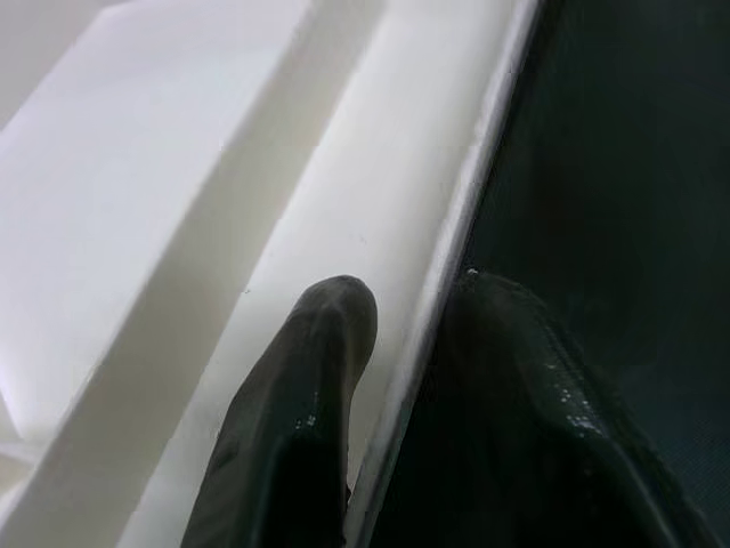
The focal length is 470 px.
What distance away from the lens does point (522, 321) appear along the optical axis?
0.230 ft

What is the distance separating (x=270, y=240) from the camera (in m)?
0.153

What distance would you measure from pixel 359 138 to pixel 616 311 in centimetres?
10.1

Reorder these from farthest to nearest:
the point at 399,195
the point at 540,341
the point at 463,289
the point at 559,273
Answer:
the point at 399,195, the point at 559,273, the point at 463,289, the point at 540,341

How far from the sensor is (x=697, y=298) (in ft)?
0.340

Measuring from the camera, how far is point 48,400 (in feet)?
0.492

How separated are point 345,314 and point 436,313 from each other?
0.020 meters

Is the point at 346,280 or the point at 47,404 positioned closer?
the point at 346,280

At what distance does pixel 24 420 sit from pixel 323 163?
126mm

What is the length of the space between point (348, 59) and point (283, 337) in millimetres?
143

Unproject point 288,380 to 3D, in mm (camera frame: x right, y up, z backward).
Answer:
(-11, -14, -63)

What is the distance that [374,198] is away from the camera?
0.490 ft

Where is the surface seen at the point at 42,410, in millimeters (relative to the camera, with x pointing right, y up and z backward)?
(-105, -44, -148)

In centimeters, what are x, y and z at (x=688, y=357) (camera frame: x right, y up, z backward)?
(6.7, -1.8, -9.7)

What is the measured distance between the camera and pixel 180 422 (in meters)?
0.126

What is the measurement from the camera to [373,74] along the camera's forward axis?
181mm

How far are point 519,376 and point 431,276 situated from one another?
0.110 feet

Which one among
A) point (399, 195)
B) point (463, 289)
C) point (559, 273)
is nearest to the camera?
point (463, 289)

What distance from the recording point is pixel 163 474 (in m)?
0.125

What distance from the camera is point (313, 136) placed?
0.556ft

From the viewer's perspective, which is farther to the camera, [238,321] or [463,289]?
[238,321]

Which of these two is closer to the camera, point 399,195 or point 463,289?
point 463,289

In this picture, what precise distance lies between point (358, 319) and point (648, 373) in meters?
0.064
